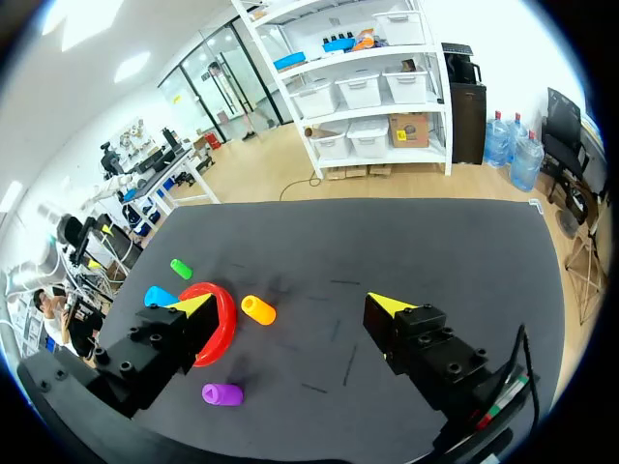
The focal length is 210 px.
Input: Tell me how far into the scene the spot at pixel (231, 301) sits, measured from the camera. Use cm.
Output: Approximately 34.1 centimeters
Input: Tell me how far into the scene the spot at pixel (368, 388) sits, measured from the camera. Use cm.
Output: Approximately 17.8 centimeters
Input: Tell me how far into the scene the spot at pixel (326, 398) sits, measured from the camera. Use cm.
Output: Approximately 18.5 centimeters
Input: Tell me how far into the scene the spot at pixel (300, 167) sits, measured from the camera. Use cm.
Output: Approximately 203.5 centimeters
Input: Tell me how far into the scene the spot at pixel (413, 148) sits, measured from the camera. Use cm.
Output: Approximately 132.6 centimeters
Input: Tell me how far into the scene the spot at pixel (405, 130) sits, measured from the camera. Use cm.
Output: Approximately 124.6 centimeters
